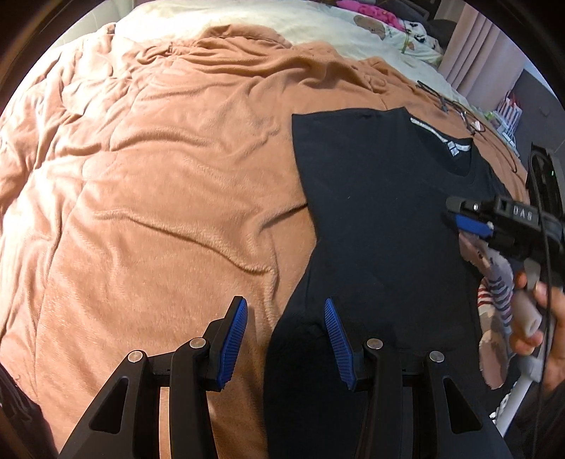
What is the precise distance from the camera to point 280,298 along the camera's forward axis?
0.137 metres

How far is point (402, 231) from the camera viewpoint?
167 millimetres

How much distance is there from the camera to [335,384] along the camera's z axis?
11.1cm

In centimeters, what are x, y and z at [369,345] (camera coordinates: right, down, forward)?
(3.3, 3.9, 7.3)

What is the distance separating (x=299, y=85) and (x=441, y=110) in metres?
0.300

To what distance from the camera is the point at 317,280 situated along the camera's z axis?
0.461 feet

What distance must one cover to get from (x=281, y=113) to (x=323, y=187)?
0.374 ft

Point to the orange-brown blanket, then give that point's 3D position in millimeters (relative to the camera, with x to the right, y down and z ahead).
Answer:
(159, 184), at (-109, -53, 164)

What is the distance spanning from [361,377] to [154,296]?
131 mm

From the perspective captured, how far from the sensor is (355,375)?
6.3 centimetres

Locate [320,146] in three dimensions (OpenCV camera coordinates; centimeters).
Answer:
(3.6, -9.6, 19.7)

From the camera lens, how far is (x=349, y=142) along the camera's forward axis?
0.204 m

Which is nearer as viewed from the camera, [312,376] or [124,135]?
[312,376]

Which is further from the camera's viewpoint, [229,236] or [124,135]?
[124,135]

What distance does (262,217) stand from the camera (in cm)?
15.8

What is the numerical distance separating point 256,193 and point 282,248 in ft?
0.166

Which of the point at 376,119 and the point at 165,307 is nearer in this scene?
the point at 165,307

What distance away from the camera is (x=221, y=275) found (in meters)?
0.139
